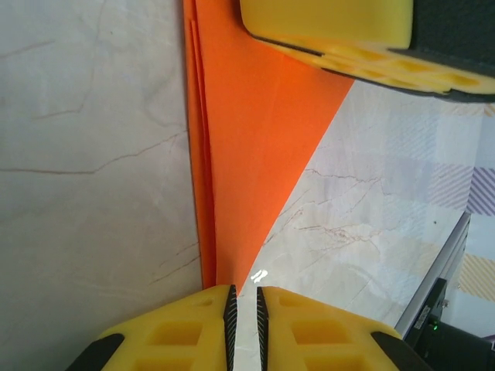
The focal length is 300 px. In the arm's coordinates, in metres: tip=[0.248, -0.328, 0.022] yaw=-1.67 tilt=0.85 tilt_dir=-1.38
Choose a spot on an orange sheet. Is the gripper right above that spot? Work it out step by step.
Orange sheet: pixel (261, 107)
Going straight down, the gripper lands at: (229, 292)
Error right in the image ≈ 0.012 m
Error up in the image ≈ 0.058 m
Image right, in the arm's axes = (cos(yaw), sin(yaw)) = (cos(-1.67), sin(-1.67)) = (-0.099, -0.995)
Image up, in the arm's axes = (-sin(yaw), cos(yaw)) = (0.995, -0.099)
Move = error right × image right + error up × image up = 0.012 × (-0.099, -0.995) + 0.058 × (0.995, -0.099) = (0.057, -0.018) m
Goal = tip + move = (0.248, -0.328) + (0.057, -0.018) = (0.305, -0.346) m
Length of the move = √(0.057² + (-0.018)²) = 0.060 m
Lined up (within 0.02 m)? 0.060 ≥ 0.02, so no
